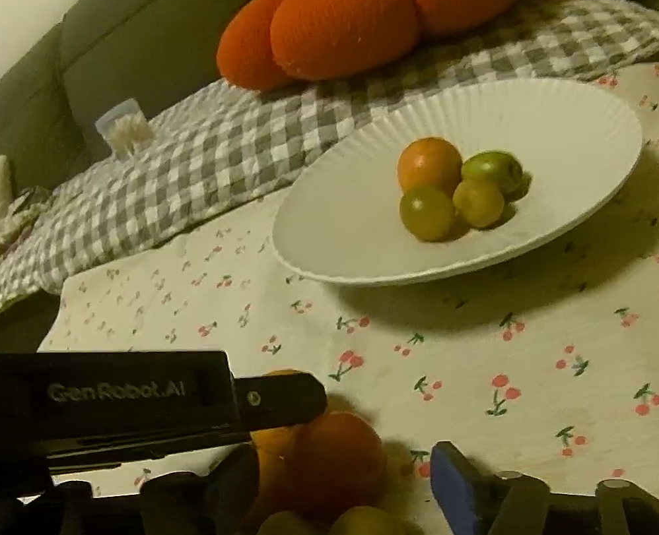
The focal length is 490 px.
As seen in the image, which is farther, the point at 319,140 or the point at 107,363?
the point at 319,140

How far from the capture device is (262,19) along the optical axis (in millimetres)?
409

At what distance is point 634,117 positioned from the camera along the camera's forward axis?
203 mm

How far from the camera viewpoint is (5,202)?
1082 mm

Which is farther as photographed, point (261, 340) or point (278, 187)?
point (278, 187)

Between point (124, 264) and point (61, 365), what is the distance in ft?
1.398

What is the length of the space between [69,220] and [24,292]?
12.8 centimetres

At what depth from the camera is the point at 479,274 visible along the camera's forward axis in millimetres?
224

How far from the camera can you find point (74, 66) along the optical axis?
1.016m

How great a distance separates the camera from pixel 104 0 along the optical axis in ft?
3.142

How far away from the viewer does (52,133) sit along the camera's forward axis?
1.064 m

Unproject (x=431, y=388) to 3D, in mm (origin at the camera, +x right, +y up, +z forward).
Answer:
(41, -48, 189)

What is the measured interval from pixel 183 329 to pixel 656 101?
363mm

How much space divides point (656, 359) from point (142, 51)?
106.6 centimetres

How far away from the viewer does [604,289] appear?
182mm

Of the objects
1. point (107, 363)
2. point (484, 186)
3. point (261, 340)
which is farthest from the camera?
point (261, 340)

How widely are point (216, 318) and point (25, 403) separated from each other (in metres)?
0.235

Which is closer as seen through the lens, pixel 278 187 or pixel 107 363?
pixel 107 363

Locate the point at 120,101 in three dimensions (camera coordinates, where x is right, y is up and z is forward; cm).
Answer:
(-46.3, 38.3, 98.9)

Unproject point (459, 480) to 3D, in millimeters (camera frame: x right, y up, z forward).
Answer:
(27, -44, 94)

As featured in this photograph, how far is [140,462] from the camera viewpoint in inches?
9.33

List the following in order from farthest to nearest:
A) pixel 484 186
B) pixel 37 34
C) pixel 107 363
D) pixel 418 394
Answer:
pixel 37 34, pixel 484 186, pixel 418 394, pixel 107 363

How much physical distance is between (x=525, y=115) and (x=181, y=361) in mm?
265
